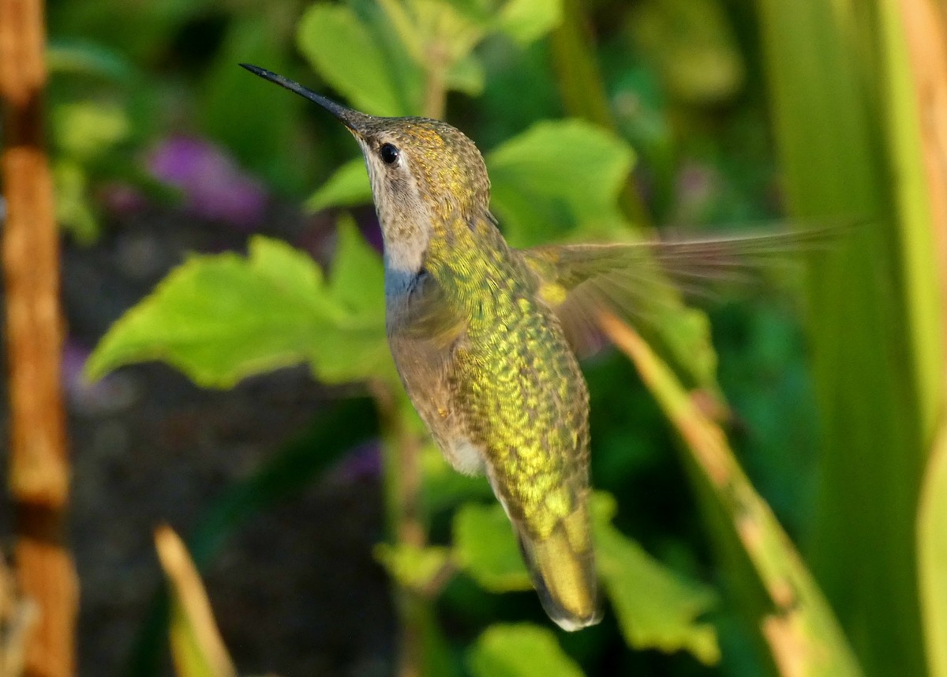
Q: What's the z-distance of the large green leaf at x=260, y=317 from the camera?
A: 28.6 centimeters
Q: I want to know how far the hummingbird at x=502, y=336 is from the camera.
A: 25.6 centimeters
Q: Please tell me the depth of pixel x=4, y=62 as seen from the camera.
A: 29.6 centimeters
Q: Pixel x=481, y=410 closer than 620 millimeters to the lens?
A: yep
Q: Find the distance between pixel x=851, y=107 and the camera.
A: 32.1 centimeters
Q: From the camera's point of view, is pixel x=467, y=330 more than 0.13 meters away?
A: yep
